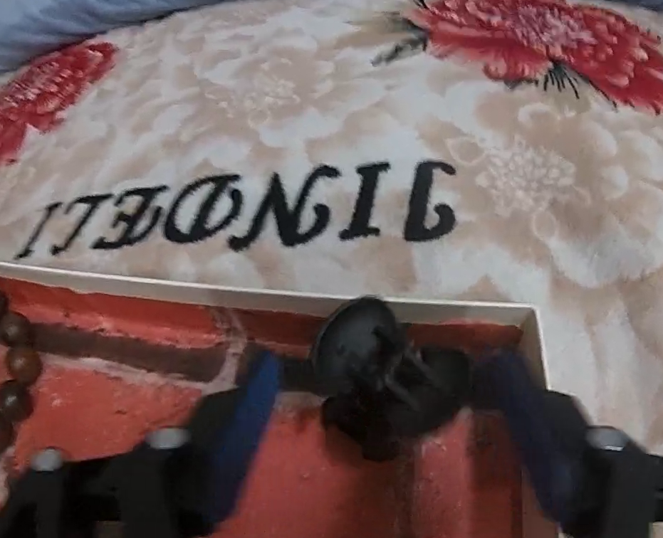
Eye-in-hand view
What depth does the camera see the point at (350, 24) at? 0.37 m.
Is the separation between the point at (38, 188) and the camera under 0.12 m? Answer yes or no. No.
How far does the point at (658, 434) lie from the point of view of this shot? 0.13 m.
